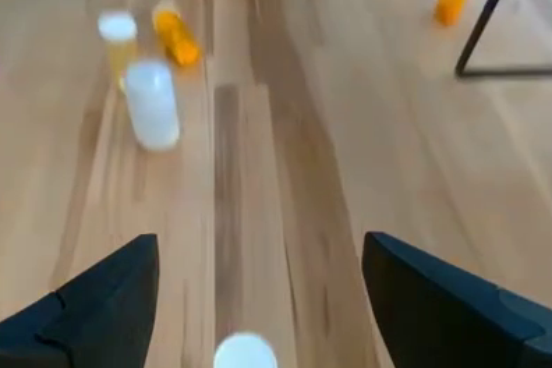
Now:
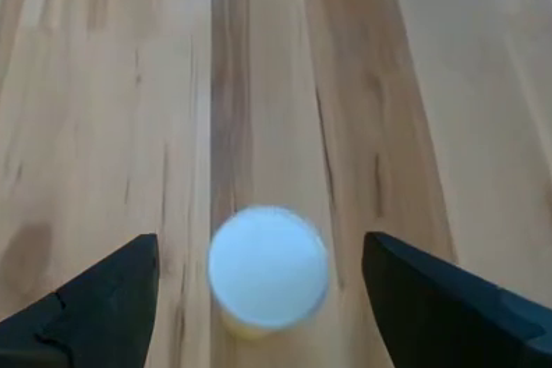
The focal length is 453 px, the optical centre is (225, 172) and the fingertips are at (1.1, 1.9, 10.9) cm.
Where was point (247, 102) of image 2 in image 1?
[239, 256]
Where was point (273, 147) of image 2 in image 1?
[256, 287]
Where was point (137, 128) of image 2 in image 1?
[166, 275]
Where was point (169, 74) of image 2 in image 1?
[187, 234]
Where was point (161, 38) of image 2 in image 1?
[181, 208]
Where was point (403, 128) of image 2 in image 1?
[343, 270]
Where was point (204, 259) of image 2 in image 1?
out of view
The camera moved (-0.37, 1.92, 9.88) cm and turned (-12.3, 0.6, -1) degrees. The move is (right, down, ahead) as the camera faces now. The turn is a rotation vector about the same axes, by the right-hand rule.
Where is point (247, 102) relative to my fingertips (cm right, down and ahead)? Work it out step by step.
In image 1: (239, 256)
Lens distortion: small
With the camera's turn undone = (239, 256) rotated by (12.3, -0.6, 1) degrees = (233, 158)
Shift in y = 158 - 102 = 56 px
Pixels from centre = 158 - 172 = -14 px
Depth = (focal length × move down - pixels from centre × move ahead) / shift = (453 × 1.92 - (-14) × 9.88) / 56 = (869.76 - (-138.32)) / 56 = 1008.08 / 56 = 18.0 cm
Right of the camera = (x - centre x) × depth / focal length = (247 - 225) × 18.0 / 453 = 0.9 cm
Down from the camera = (y - centre y) × depth / focal length = (102 - 172) × 18.0 / 453 = -2.8 cm
From the fingertips = (right, down, depth) - fingertips = (0.9, -2.8, 18.0) - (1.1, 1.9, 10.9) = (-0.2, -4.7, 7.1) cm
Would closing now pinch that exact spot? no
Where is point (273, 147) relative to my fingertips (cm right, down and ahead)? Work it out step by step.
In image 1: (256, 287)
Lens distortion: small
With the camera's turn undone = (256, 287) rotated by (12.3, -0.6, 1) degrees = (249, 188)
Shift in y = 188 - 147 = 41 px
Pixels from centre = 188 - 172 = 16 px
Depth = (focal length × move down - pixels from centre × move ahead) / shift = (453 × 1.92 - 16 × 9.88) / 41 = (869.76 - 158.08) / 41 = 711.68 / 41 = 17.4 cm
Right of the camera = (x - centre x) × depth / focal length = (273 - 225) × 17.4 / 453 = 1.8 cm
Down from the camera = (y - centre y) × depth / focal length = (147 - 172) × 17.4 / 453 = -1.0 cm
From the fingertips = (right, down, depth) - fingertips = (1.8, -1.0, 17.4) - (1.1, 1.9, 10.9) = (0.7, -2.9, 6.5) cm
Would closing now pinch that exact spot? no
